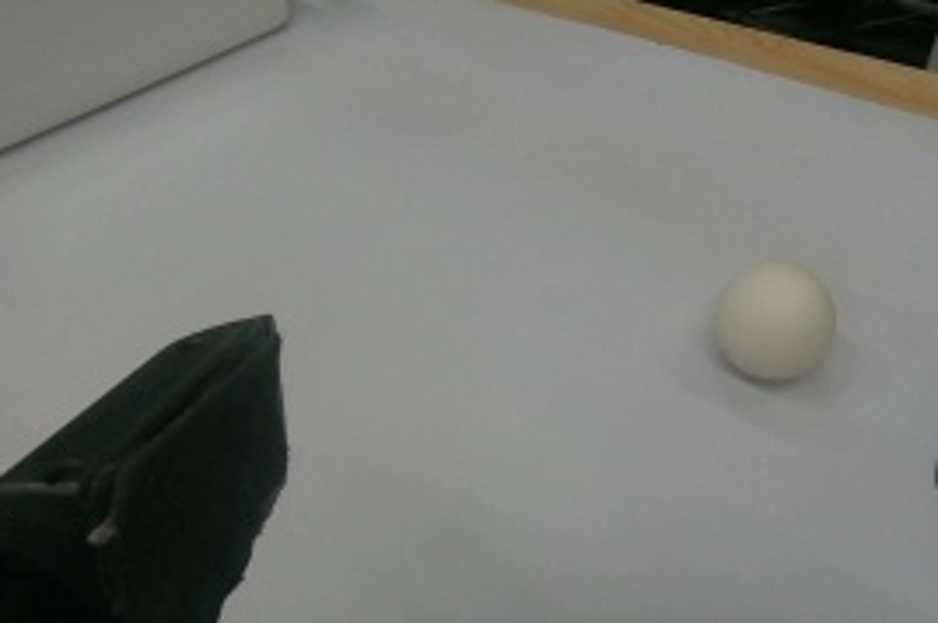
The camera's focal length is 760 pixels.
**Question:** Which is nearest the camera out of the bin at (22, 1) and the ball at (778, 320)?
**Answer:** The ball.

